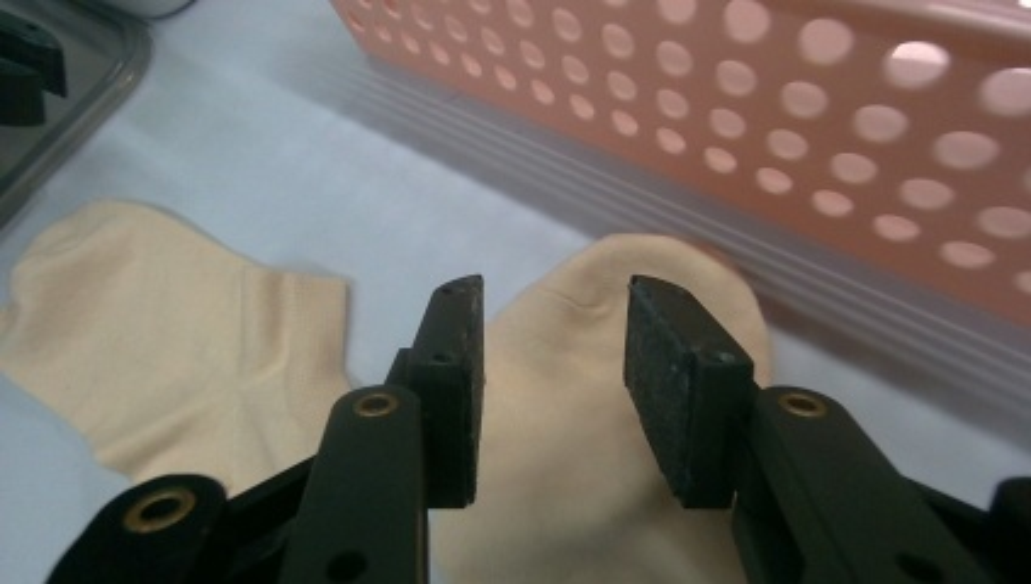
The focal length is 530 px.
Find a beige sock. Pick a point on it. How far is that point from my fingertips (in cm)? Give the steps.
Where the fingertips would meet: pixel (555, 322), depth: about 11.2 cm
Beige sock: pixel (168, 341), depth: about 19.1 cm
Forward = object depth - fingertip depth = 19.1 - 11.2 = 7.9 cm
Right of the fingertips: about -13.5 cm
Down from the fingertips: about 1.2 cm
Total distance = sqrt(forward^2 + right^2 + down^2) = sqrt(7.9^2 + (-13.5)^2 + 1.2^2) = 15.7 cm
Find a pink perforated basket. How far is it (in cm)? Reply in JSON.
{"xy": [827, 113], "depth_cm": 11.1}
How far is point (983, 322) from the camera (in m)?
0.136
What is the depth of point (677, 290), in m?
0.097
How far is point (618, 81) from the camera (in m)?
0.144
